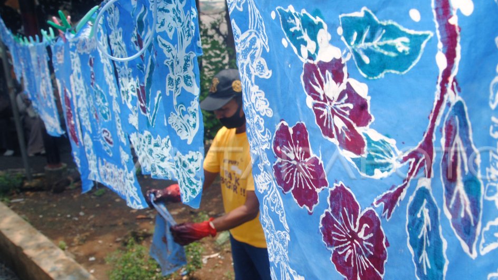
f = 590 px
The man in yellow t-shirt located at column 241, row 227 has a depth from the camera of 3.0 m.
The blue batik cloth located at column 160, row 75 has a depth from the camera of 2.5 m.
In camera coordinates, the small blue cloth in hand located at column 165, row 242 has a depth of 3.4 m.
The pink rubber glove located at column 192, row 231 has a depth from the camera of 3.0 m.
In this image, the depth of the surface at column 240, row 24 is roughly 2.1 m.
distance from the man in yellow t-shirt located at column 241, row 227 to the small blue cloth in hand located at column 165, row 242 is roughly 0.7 m
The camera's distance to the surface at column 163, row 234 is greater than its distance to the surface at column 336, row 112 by 1.5 m.
